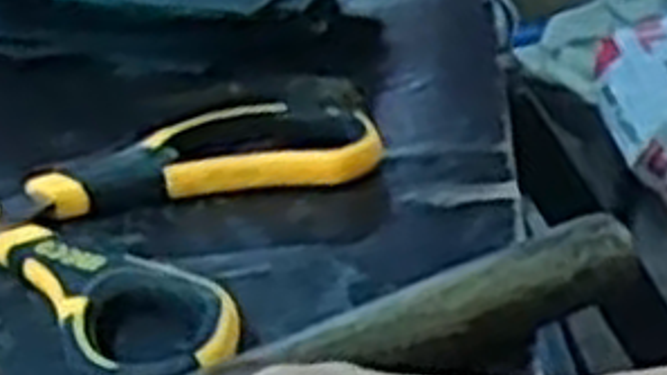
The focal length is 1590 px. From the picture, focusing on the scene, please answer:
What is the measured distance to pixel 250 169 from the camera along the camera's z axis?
48.8 cm

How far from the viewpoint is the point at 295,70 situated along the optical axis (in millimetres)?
549

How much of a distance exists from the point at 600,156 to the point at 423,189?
1.285 metres

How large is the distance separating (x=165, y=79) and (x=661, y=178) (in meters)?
1.162

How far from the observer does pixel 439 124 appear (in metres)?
0.509

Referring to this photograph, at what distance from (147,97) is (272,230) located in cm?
9.7

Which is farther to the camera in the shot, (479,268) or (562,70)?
(562,70)

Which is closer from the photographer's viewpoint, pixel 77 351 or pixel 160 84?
pixel 77 351

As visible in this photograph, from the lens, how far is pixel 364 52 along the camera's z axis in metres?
0.559

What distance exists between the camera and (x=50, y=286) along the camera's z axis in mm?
443

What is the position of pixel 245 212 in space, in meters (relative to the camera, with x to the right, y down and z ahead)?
(-0.027, 0.008, 0.488)

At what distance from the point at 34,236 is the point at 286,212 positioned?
77mm

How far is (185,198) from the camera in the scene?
49.0 cm

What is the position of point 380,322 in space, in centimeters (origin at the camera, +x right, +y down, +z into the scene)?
(1.2, 3.3, 39.5)

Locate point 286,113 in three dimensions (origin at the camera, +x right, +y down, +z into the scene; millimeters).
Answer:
(-15, -24, 515)

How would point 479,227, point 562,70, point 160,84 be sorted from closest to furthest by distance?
point 479,227 → point 160,84 → point 562,70

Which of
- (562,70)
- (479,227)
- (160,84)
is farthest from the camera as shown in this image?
(562,70)

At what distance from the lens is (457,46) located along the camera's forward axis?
0.563m

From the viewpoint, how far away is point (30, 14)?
22.69 inches

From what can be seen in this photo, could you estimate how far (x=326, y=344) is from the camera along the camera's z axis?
0.394 metres

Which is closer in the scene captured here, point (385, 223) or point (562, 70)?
point (385, 223)

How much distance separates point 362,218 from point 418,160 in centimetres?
3.0
